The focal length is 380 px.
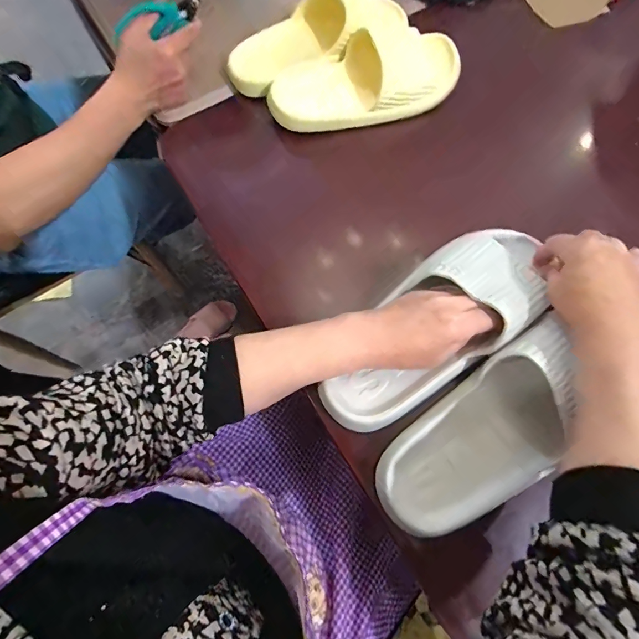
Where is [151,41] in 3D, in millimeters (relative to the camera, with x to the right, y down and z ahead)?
(-200, -332, 457)

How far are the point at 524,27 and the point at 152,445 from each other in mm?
725

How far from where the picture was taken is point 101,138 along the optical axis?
457 millimetres

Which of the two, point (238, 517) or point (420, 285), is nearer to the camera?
point (238, 517)

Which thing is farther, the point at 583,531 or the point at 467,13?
the point at 467,13

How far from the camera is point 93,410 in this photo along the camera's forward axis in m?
0.276

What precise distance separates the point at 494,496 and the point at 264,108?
1.686 ft

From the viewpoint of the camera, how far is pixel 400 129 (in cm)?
51.5

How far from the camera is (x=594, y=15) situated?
0.574 metres

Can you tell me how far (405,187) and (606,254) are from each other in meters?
0.307

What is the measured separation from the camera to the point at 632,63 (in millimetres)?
533

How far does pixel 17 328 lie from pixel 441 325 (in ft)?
4.522

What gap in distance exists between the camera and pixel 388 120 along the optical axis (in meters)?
0.497

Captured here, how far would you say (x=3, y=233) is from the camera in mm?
442

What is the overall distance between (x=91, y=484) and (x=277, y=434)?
1.065 ft

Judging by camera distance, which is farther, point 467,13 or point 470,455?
point 467,13

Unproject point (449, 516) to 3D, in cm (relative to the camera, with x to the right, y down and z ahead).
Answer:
(11.3, 17.1, 33.4)

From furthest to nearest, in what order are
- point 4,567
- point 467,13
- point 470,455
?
point 467,13 > point 470,455 > point 4,567

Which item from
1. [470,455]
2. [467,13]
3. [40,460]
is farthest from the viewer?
[467,13]

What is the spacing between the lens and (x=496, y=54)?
21.25 inches

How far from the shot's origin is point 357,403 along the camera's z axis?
36.4 centimetres

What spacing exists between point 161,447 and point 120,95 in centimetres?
40.9

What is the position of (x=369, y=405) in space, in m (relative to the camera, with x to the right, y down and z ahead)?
(0.047, 0.081, 0.363)
